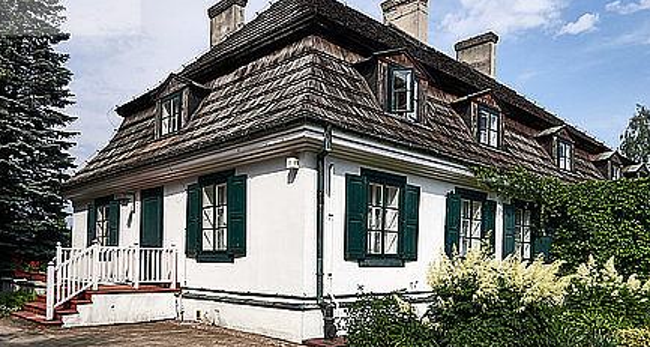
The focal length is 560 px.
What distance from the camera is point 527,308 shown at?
811 cm

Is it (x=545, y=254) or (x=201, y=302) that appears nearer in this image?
(x=201, y=302)

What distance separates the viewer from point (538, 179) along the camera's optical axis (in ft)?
48.0

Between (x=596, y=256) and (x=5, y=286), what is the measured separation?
1798 centimetres

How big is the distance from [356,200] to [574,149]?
13.0 m

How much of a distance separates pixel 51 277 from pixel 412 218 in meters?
7.27

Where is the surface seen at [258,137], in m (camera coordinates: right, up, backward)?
(-1.16, 0.64, -10.02)

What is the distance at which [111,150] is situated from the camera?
1726 cm

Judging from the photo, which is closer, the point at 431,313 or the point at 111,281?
the point at 431,313

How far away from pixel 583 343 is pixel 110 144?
48.3 ft

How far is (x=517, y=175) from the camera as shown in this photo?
1392 cm

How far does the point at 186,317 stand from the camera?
12457 millimetres

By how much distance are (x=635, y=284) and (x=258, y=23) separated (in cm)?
1078

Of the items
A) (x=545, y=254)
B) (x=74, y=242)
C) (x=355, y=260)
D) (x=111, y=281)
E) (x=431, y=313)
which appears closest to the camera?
(x=431, y=313)

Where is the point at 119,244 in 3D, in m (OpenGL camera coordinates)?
(-5.45, -1.87, -15.40)

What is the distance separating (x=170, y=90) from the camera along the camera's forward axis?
14.1 metres

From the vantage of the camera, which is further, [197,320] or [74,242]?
[74,242]

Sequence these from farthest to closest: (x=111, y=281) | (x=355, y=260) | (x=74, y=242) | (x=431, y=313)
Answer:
(x=74, y=242) → (x=111, y=281) → (x=355, y=260) → (x=431, y=313)

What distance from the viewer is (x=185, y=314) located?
1249 centimetres

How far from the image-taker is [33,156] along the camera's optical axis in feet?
67.2

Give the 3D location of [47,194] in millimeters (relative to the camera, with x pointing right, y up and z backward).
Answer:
(-9406, -706, -19814)

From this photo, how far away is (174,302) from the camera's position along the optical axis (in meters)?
12.6

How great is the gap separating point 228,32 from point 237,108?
6.38 meters
